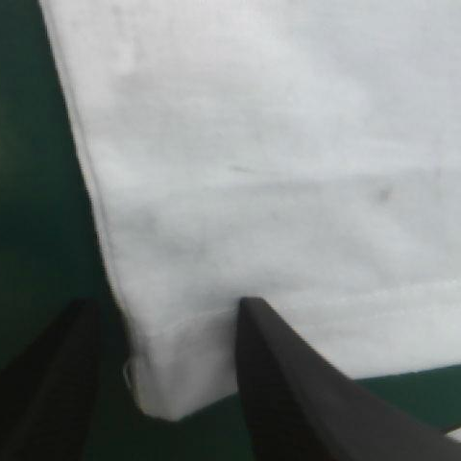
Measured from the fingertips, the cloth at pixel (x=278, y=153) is 2 inches away.
